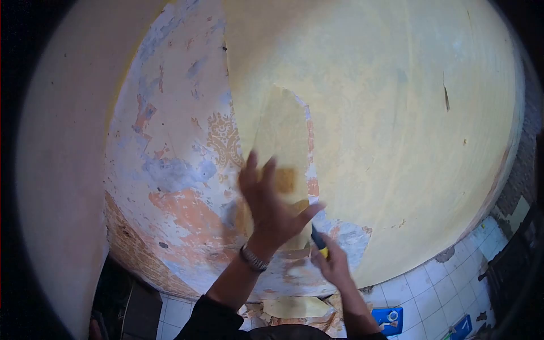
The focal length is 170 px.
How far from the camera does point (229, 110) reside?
340 mm

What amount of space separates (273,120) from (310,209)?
7.39 inches

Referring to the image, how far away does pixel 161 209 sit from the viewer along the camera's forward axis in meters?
0.489

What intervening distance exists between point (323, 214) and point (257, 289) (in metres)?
0.802

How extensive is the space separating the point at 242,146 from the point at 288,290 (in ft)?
3.481

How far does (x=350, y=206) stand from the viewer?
53.9 cm

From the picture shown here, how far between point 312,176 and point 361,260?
0.679 m

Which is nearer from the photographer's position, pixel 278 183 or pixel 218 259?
pixel 278 183

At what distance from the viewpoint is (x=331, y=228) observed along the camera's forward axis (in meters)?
0.588

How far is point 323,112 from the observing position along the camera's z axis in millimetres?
363

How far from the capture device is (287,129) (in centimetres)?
32.5

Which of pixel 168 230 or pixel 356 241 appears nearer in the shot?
pixel 168 230

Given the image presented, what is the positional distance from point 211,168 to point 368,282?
138.9 cm

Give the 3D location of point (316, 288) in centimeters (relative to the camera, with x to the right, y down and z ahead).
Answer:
(23.7, 79.9, 98.1)

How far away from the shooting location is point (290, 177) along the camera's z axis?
0.341m

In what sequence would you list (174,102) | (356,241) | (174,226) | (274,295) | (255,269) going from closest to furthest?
1. (255,269)
2. (174,102)
3. (174,226)
4. (356,241)
5. (274,295)

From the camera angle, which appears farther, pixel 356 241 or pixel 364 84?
pixel 356 241

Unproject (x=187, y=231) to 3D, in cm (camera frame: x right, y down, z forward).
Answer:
(-35.6, 22.4, 55.7)

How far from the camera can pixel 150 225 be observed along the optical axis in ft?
1.779

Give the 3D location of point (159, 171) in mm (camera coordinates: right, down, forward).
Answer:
(-349, -1, 407)

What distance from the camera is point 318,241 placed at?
15.05 inches

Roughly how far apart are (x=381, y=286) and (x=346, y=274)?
4.843 ft

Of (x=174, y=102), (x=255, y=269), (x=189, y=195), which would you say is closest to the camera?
(x=255, y=269)
